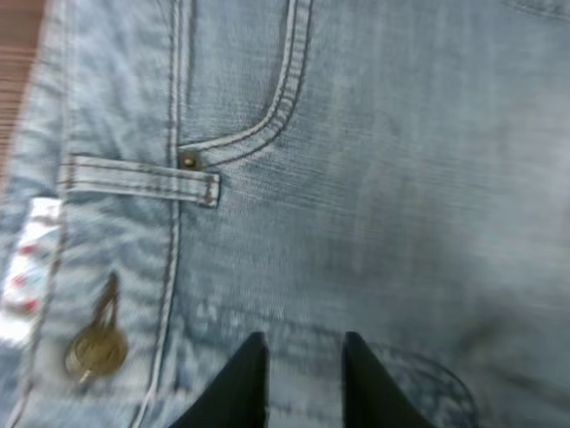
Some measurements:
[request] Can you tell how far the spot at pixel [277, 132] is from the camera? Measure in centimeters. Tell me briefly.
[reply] Roughly 17.1 cm.
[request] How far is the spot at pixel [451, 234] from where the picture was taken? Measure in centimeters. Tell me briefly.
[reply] About 19.0 cm from the camera.
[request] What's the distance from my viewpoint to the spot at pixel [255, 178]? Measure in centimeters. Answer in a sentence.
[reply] That's 16.8 cm.
